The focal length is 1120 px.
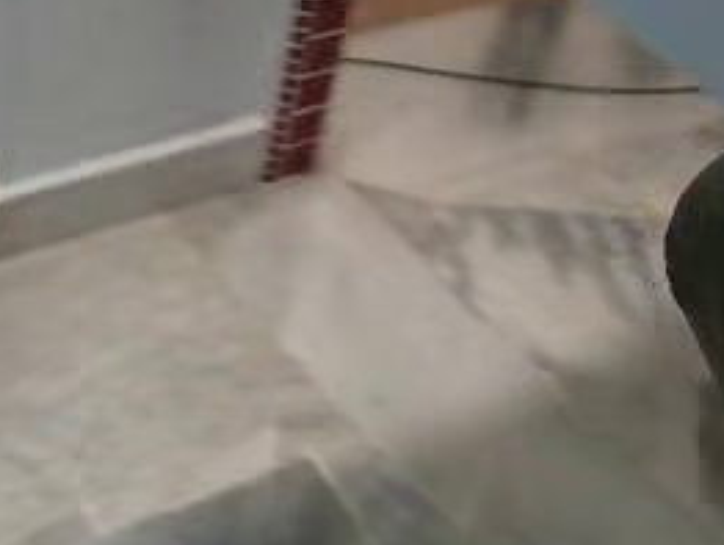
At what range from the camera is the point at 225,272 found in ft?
3.825

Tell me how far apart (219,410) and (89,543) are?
0.172 meters

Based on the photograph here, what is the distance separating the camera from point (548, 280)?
1.245m

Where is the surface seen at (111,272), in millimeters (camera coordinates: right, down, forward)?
(-255, 0, 1136)

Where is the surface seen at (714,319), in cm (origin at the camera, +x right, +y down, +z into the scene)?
(3.0, 0.4, 10.1)

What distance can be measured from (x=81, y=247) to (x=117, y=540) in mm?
325

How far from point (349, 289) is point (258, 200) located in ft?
0.496

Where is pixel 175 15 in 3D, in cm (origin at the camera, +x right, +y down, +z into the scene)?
(-17.6, -24.3, 103.6)

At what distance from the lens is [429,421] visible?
1.093 m

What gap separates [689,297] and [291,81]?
1.081 metres

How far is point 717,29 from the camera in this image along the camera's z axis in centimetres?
29.2

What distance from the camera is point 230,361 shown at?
3.586 feet

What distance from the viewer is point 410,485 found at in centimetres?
104.1

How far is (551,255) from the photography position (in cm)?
127.2

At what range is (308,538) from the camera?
38.94 inches

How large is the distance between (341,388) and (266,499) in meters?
0.142

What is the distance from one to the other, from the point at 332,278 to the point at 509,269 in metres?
0.198

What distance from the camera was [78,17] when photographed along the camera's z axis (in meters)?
0.972
